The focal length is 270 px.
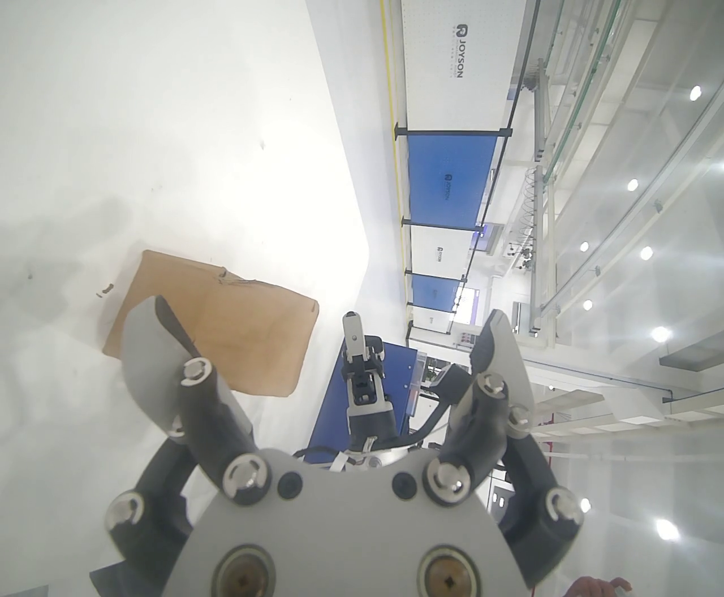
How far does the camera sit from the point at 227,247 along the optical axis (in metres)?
0.274

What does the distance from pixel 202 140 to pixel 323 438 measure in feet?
1.970

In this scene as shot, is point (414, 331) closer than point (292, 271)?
No

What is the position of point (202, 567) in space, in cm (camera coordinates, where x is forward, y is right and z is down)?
(4.6, -2.8, 5.0)

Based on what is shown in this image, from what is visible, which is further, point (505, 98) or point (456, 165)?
point (456, 165)

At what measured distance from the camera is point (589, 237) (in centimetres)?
501.4

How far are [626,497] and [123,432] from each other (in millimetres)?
7285

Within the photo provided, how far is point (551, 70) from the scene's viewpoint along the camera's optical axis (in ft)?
13.367

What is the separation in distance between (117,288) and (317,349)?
1.262 ft

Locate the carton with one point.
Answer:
(222, 321)

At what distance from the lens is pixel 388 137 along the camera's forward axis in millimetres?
2944

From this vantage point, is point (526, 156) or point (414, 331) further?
point (414, 331)

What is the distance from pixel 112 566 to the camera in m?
0.212

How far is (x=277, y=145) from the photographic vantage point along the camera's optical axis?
12.44 inches

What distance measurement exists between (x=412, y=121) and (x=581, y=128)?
3524 millimetres

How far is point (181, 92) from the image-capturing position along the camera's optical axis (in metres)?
0.197

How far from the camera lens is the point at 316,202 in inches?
16.95

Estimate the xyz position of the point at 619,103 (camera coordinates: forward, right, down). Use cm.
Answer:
(389.5, 431.2, -313.2)
